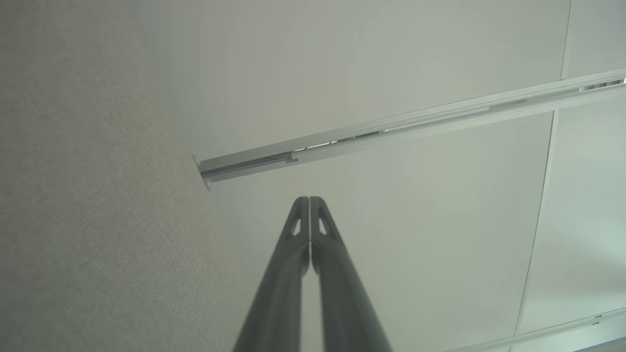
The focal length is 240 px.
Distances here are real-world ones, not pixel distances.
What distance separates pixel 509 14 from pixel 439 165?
41.5 cm

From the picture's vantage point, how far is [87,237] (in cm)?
16.5

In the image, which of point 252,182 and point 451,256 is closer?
point 252,182

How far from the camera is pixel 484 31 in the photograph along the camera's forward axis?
58.6 centimetres

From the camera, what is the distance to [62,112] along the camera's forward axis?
0.540 ft

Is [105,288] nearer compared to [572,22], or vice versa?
[105,288]

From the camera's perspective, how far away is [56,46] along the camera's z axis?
0.169 meters

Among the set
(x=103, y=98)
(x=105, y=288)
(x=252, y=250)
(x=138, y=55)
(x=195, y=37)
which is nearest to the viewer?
(x=105, y=288)

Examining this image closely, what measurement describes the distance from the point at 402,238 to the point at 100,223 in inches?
31.94

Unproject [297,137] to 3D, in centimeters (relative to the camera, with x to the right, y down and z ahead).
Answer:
(-4.4, -12.8, 65.1)

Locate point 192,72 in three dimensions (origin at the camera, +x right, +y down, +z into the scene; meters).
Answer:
(-0.287, -0.268, 0.564)

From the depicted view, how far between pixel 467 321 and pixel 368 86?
43.02 inches

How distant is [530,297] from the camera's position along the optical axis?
1002 millimetres

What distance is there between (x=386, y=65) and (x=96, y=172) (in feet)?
2.028

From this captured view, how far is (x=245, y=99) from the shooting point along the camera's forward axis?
599mm

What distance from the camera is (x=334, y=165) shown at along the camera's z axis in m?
0.700

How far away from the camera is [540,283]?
0.973 m

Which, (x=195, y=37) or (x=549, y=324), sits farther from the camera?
(x=549, y=324)

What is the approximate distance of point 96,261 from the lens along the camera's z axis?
0.552 feet

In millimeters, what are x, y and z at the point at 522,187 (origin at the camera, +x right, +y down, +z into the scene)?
(702, 12, 783)

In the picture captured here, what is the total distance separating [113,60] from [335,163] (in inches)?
21.28

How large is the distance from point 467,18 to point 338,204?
0.586 metres

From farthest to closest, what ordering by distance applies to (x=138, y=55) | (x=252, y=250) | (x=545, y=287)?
(x=545, y=287) > (x=252, y=250) > (x=138, y=55)
